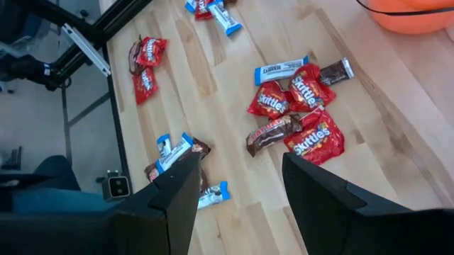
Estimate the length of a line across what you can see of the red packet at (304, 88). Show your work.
Real span ≈ 6.0 cm
Edges: (295, 72), (316, 107)
Apparent span = sqrt((316 - 295)^2 + (107 - 72)^2) = 41 px
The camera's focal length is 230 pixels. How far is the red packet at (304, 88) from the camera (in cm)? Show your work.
Depth = focal length * real span / apparent span = 230 * 6.0 / 41 = 33.7 cm
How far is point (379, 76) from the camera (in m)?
0.32
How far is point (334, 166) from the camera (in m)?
0.33
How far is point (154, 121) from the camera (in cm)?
51.2
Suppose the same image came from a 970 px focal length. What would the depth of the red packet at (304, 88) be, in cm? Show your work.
Depth = focal length * real span / apparent span = 970 * 6.0 / 41 = 142.0 cm
